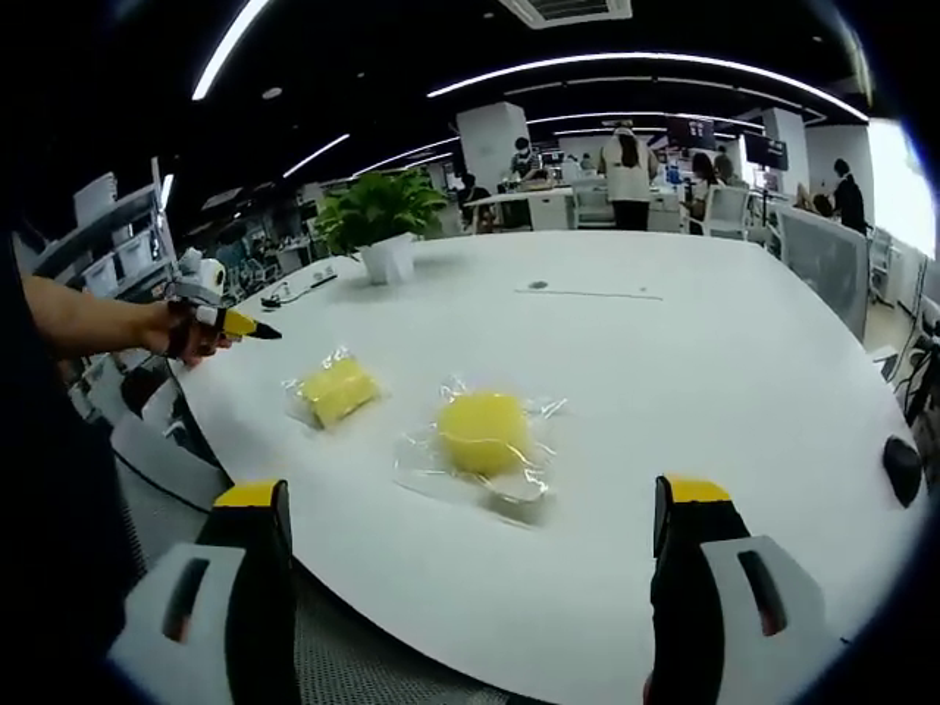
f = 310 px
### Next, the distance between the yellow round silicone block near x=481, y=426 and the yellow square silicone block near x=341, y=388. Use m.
The distance is about 0.194 m.

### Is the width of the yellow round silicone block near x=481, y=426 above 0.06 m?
yes

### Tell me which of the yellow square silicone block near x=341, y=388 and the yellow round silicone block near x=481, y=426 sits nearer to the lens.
That's the yellow round silicone block.

